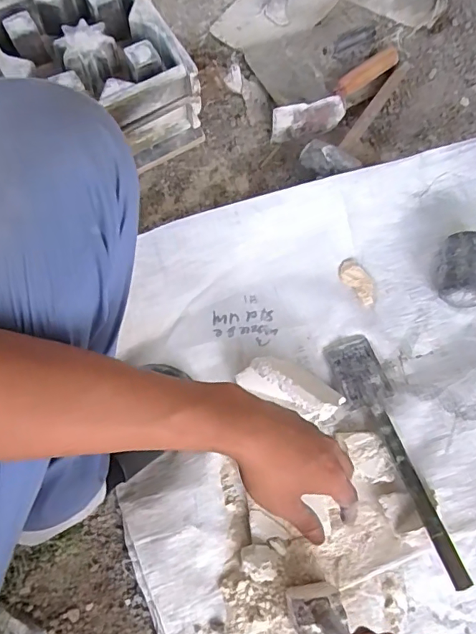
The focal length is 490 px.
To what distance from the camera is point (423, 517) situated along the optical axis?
591 millimetres

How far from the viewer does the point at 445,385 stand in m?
0.676

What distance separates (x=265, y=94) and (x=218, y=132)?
0.107m

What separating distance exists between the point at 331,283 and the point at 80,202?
0.494 m

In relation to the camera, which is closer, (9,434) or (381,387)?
(9,434)

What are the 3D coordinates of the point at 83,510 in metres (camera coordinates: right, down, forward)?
(-0.173, 0.216, 0.547)

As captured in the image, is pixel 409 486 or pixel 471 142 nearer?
pixel 409 486

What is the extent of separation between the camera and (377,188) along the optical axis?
0.742m

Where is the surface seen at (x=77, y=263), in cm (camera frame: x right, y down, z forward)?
(-10.9, -3.6, 33.2)

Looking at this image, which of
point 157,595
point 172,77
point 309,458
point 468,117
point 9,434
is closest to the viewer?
point 9,434

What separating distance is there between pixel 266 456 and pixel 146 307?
0.361 metres

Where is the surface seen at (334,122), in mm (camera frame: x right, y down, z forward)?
(158, -317, 799)

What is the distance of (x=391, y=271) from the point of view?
0.747 metres

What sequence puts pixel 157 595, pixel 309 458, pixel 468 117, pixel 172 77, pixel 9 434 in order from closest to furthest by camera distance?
pixel 9 434
pixel 309 458
pixel 157 595
pixel 172 77
pixel 468 117

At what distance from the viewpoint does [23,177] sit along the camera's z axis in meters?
0.301

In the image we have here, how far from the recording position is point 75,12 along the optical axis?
27.88 inches

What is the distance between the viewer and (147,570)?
0.591 metres

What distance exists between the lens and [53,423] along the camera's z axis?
0.299 m

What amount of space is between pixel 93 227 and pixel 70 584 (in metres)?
0.479

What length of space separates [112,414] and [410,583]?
0.502 meters

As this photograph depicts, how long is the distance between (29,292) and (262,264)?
17.22 inches

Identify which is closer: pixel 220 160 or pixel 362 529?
pixel 362 529

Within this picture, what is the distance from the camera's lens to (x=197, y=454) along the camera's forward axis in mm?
642
